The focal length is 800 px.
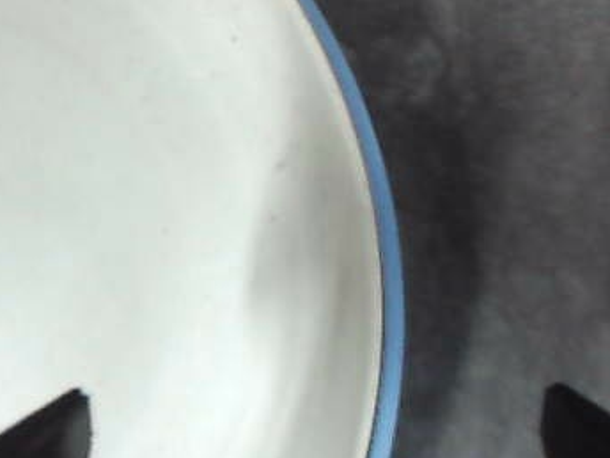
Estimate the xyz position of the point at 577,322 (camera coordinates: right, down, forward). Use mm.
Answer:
(50, 17, 148)

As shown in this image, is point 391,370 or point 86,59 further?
point 86,59

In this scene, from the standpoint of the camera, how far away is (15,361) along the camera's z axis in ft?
0.584

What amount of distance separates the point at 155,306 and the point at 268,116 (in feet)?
0.153

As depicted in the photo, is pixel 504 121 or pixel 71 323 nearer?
pixel 504 121

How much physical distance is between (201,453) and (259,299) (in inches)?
1.35

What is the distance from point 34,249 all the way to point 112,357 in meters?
0.030

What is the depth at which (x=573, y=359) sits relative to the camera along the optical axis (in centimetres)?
14.8

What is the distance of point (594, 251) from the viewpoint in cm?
14.7

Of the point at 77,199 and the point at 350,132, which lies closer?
the point at 350,132

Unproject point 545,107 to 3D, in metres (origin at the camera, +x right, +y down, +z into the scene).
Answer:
(0.045, -0.023, 0.150)

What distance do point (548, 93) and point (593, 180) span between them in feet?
0.060

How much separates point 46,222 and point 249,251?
0.048m

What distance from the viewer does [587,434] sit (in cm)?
10.4

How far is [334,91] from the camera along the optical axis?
138mm

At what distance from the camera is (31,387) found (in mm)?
177

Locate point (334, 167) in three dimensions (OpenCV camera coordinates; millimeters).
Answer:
(5, -11, 146)

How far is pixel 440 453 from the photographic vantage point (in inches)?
6.09

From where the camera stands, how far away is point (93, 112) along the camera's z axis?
0.565ft

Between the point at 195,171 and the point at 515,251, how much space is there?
0.216 feet

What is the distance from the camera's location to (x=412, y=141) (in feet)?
0.515
